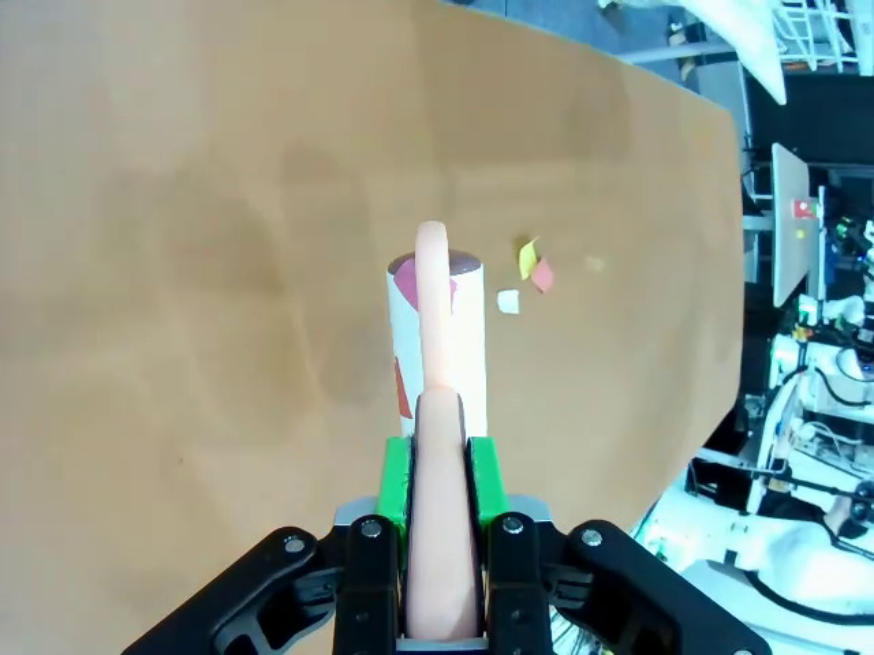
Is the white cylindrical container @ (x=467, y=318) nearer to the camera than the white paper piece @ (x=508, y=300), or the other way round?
The white cylindrical container
